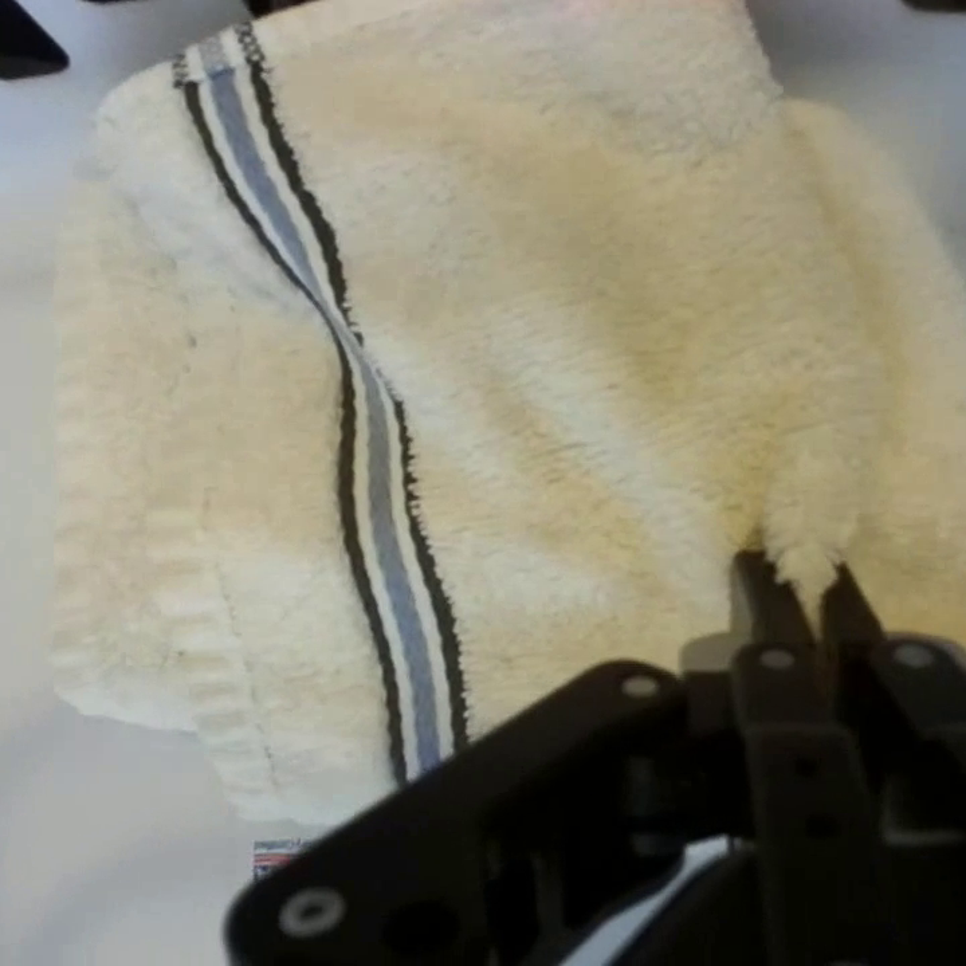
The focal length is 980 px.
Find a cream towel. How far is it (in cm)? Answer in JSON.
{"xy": [584, 334], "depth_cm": 17.1}
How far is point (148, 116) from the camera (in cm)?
17.2
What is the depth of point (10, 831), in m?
0.216
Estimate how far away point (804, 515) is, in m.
0.166
